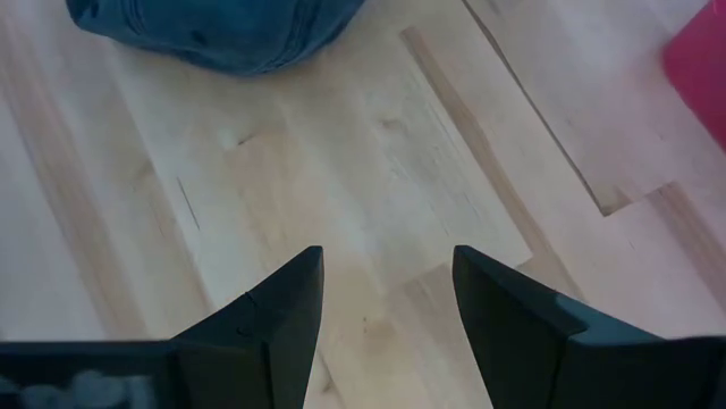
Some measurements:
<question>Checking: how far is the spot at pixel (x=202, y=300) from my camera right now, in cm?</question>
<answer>It's roughly 22cm from the lens.</answer>
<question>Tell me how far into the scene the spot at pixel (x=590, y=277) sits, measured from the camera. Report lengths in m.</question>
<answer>I'd say 0.20m.</answer>
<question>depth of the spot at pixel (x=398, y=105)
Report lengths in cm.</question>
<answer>The camera is 22cm from the spot at pixel (x=398, y=105).</answer>
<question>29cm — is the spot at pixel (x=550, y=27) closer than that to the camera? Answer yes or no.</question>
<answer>yes</answer>
